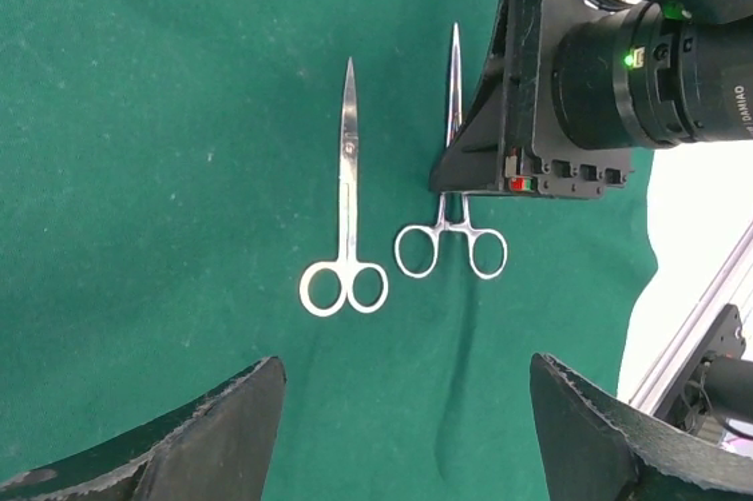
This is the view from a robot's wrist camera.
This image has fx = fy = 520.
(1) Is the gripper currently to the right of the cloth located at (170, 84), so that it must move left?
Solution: Yes
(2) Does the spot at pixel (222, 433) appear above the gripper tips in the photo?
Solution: No.
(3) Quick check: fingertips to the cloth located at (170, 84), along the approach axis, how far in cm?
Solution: Approx. 12.8 centimetres.
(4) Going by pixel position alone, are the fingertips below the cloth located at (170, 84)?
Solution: Yes.
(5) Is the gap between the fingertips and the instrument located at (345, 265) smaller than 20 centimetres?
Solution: Yes
